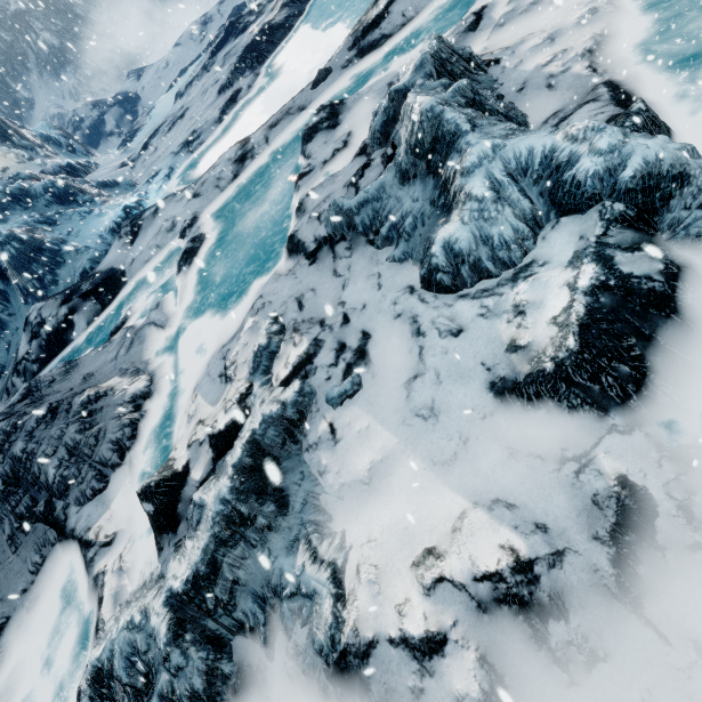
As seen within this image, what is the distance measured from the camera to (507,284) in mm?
3751

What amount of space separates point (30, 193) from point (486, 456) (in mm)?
24722

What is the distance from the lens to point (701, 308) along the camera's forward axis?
2.98 metres

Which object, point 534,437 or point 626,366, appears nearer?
point 626,366

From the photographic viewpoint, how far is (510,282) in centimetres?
374

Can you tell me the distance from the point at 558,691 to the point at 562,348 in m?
2.33

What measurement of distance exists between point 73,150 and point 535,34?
40231mm

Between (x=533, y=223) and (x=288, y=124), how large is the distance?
9940 millimetres

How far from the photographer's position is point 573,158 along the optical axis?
3.58m

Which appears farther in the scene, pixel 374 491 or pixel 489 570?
pixel 374 491

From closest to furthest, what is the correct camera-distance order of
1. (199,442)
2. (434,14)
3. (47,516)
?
(199,442)
(47,516)
(434,14)

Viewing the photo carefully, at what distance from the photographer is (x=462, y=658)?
2606 millimetres

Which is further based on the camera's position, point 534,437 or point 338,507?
point 338,507

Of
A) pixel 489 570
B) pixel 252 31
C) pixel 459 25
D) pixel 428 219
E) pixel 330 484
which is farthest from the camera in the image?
pixel 252 31

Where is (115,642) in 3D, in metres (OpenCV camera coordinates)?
(-2.57, 3.18, 3.98)

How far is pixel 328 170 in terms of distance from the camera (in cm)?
809

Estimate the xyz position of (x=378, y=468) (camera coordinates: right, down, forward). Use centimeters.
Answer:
(28, 120, 374)

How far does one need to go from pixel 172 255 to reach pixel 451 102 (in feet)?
32.8

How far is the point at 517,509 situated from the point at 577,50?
6.20 m

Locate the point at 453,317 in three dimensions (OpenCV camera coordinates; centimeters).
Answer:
(111, -36, 398)

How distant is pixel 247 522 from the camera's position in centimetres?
393

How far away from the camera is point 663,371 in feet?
9.37

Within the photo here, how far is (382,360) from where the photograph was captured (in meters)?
4.44
